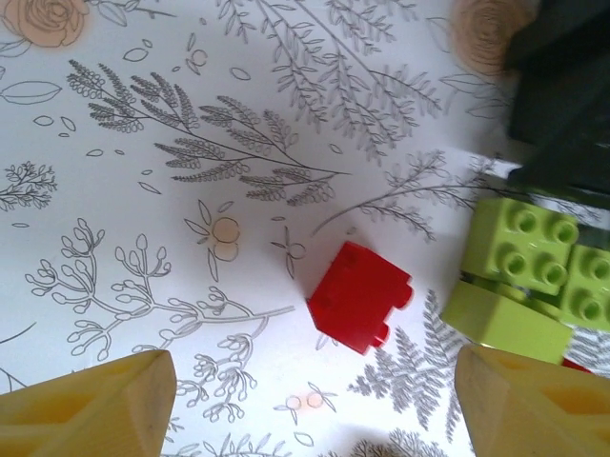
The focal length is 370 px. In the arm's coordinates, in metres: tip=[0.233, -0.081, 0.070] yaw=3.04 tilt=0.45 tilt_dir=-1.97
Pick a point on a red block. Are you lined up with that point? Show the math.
Red block: at (360, 288)
Spot straight below the gripper: (294, 309)
Gap right in the image ≈ 0.020 m
Gap up in the image ≈ 0.013 m
Image right, in the arm's axes = (cos(yaw), sin(yaw)) = (cos(3.04), sin(3.04)) = (-0.995, 0.101)
Image up, in the arm's axes = (-sin(yaw), cos(yaw)) = (-0.101, -0.995)
Move = gap right × image right + gap up × image up = 0.020 × (-0.995, 0.101) + 0.013 × (-0.101, -0.995) = (-0.021, -0.011) m
New position = tip + move = (0.233, -0.081) + (-0.021, -0.011) = (0.212, -0.092) m
Distance to move = √((-0.021)² + (-0.011)²) = 0.024 m
Lined up (within 0.02 m)? 0.024 ≥ 0.02, so no
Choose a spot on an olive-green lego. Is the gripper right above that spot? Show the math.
Olive-green lego: at (519, 242)
Spot straight below the gripper: (294, 309)
Gap right in the image ≈ 0.084 m
Gap up in the image ≈ 0.027 m
Image right, in the arm's axes = (cos(yaw), sin(yaw)) = (cos(3.04), sin(3.04)) = (-0.995, 0.101)
Image up, in the arm's axes = (-sin(yaw), cos(yaw)) = (-0.101, -0.995)
Move = gap right × image right + gap up × image up = 0.084 × (-0.995, 0.101) + 0.027 × (-0.101, -0.995) = (-0.086, -0.018) m
New position = tip + move = (0.233, -0.081) + (-0.086, -0.018) = (0.147, -0.099) m
Distance to move = √((-0.086)² + (-0.018)²) = 0.088 m
Lined up (within 0.02 m)? 0.088 ≥ 0.02, so no
